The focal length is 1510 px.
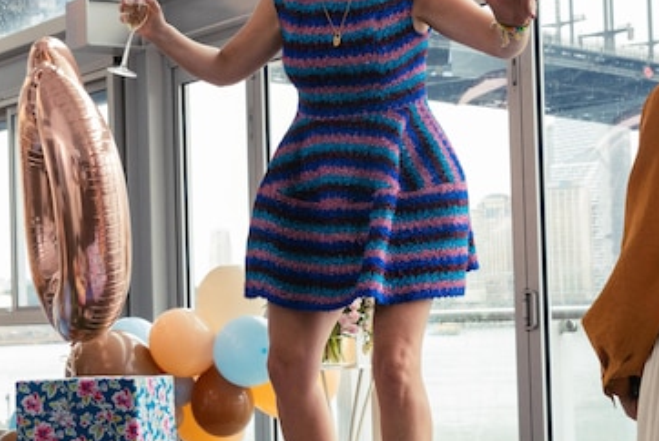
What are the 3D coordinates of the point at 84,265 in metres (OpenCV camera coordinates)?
(-0.64, 0.12, 3.95)

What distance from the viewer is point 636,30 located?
3.88 meters

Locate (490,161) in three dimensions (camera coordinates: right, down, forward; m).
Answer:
(0.46, -0.17, 4.29)

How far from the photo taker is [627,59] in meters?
3.90

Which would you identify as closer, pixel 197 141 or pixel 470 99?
pixel 470 99

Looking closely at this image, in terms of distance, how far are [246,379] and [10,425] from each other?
1019mm

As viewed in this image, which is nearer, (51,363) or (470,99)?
(470,99)

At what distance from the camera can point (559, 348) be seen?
4.04m

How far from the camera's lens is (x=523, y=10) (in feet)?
8.63

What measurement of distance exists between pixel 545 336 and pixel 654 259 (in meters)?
2.18

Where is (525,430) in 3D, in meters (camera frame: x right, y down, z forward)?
(0.53, 0.57, 4.06)

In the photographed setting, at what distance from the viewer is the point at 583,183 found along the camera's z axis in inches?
158

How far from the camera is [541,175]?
13.4 feet

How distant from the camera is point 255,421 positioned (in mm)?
5280

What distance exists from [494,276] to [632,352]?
7.60ft

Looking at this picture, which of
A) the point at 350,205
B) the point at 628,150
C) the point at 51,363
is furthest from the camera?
the point at 51,363

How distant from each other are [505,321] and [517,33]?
1687 millimetres

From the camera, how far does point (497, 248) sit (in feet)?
13.9

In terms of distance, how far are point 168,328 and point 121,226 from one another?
0.48 meters

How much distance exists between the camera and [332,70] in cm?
287

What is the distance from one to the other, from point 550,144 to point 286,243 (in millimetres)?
1403

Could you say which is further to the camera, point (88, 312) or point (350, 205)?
point (88, 312)

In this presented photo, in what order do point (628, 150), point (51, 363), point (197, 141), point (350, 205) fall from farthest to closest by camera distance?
point (51, 363)
point (197, 141)
point (628, 150)
point (350, 205)
